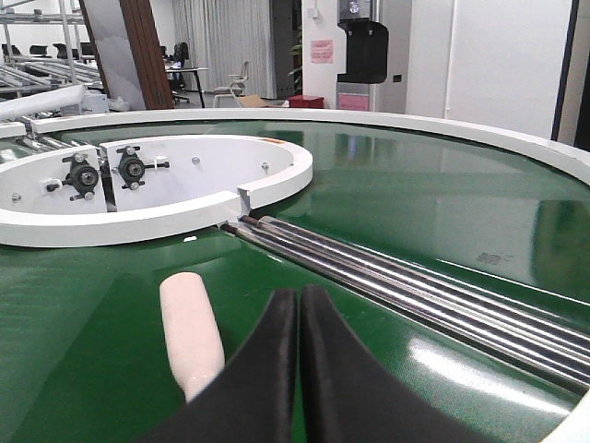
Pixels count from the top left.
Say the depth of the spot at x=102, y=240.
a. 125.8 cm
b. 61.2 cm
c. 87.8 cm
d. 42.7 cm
b.

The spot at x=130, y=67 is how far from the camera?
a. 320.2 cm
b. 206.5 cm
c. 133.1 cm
b.

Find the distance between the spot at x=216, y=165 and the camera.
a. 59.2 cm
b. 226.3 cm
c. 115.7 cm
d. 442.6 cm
c.

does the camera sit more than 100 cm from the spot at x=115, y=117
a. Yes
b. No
a.

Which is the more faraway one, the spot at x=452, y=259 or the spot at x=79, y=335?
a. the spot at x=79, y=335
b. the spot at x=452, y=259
b.

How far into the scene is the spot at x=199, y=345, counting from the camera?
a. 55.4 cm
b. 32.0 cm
b.

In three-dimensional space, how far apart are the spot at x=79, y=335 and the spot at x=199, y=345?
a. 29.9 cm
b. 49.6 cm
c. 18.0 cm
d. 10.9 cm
c.

